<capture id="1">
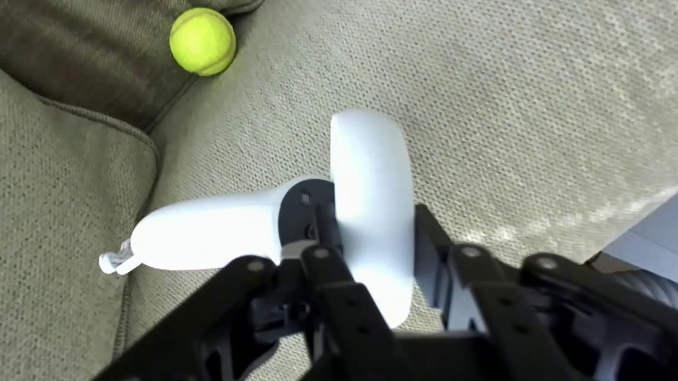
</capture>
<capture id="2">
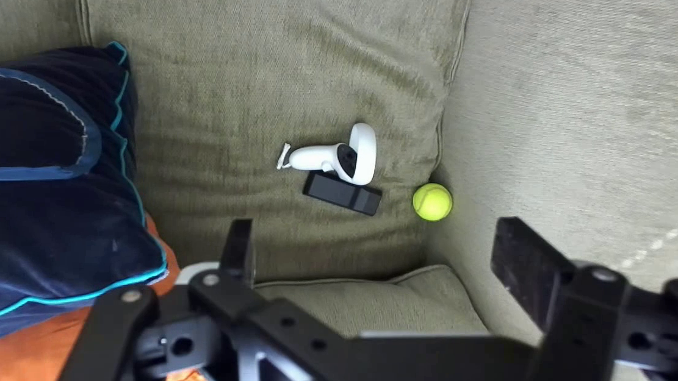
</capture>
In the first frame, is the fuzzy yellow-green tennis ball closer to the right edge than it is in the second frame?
no
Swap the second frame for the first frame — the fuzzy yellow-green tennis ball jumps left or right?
left
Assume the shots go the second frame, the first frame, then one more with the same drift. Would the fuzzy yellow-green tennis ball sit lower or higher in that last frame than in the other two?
higher
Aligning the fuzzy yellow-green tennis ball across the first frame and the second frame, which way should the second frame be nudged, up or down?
up
